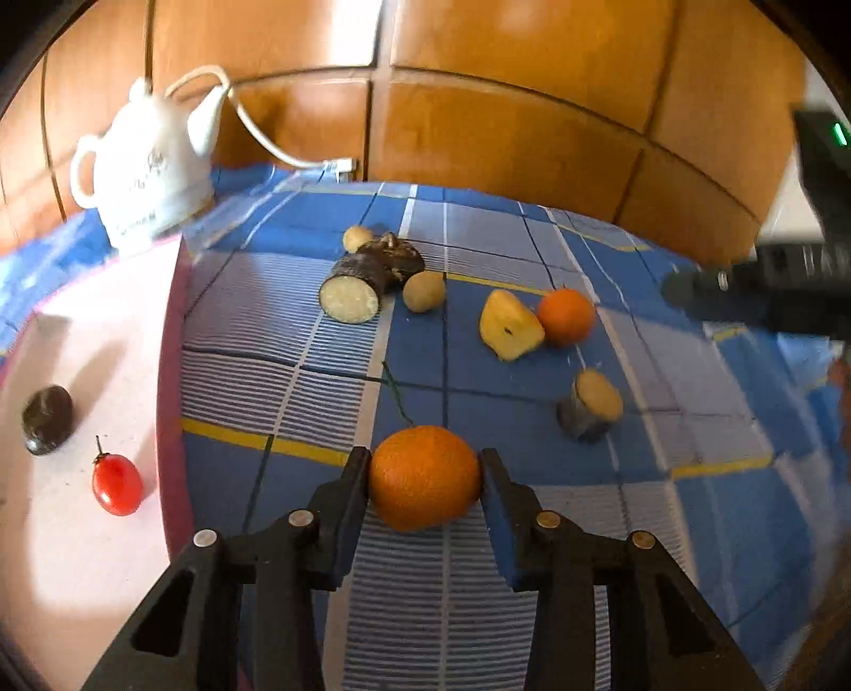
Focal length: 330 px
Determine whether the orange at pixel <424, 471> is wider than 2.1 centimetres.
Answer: Yes.
